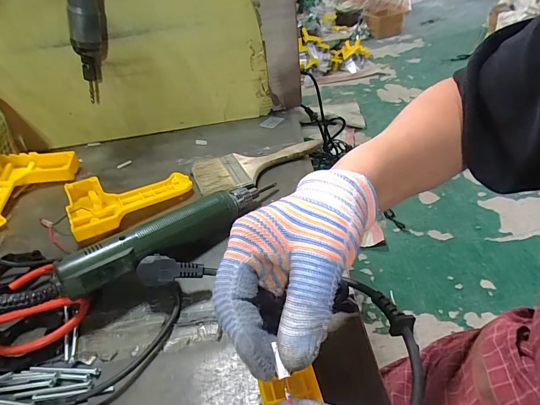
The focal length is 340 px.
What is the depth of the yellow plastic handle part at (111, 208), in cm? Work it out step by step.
Opposite edges: (67, 215), (191, 180)
Physical size across the view ≈ 17.1 cm
Apparent size = √((191 - 67)² + (215 - 180)²) = 129 px
Depth = focal length · physical size / apparent size = 340 · 17.1 / 129 = 45.1 cm
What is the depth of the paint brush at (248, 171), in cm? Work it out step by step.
Opposite edges: (191, 171), (321, 144)
Physical size across the view ≈ 18.6 cm
Apparent size = √((321 - 191)² + (171 - 144)²) = 133 px
Depth = focal length · physical size / apparent size = 340 · 18.6 / 133 = 47.5 cm
